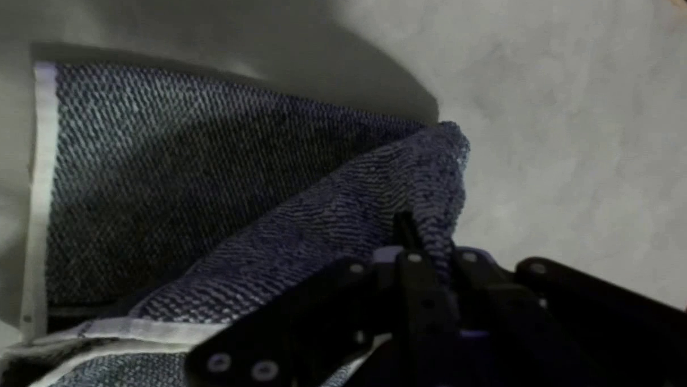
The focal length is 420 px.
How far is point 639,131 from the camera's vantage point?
1.291 feet

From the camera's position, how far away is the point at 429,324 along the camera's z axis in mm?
90

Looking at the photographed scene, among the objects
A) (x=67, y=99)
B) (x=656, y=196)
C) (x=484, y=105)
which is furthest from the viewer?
(x=656, y=196)

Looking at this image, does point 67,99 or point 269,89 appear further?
point 269,89

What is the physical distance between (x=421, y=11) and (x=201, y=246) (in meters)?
0.200

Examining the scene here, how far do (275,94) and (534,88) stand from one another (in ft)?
0.677

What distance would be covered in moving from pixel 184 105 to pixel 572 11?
0.290 metres

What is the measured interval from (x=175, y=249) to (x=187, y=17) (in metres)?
0.126

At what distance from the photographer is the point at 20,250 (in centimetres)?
22.0

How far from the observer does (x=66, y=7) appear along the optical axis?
196mm

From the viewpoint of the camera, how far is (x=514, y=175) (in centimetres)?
34.5

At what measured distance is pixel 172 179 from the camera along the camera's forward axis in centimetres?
23.2

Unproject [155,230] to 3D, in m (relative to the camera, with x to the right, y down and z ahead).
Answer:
(-0.106, 0.021, 0.233)

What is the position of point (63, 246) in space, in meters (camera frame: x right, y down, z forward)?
(-0.147, 0.028, 0.218)

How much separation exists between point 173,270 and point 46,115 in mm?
99

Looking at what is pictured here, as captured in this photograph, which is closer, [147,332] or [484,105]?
[147,332]

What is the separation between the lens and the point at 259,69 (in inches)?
9.41

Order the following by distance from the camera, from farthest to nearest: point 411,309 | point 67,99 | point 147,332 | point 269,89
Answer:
point 269,89, point 67,99, point 147,332, point 411,309

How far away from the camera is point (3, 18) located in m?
0.189

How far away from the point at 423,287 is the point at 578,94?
315mm

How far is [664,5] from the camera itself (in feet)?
1.156

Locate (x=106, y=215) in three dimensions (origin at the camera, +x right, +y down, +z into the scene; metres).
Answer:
(-0.127, 0.012, 0.222)

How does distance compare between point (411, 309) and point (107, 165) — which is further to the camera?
point (107, 165)
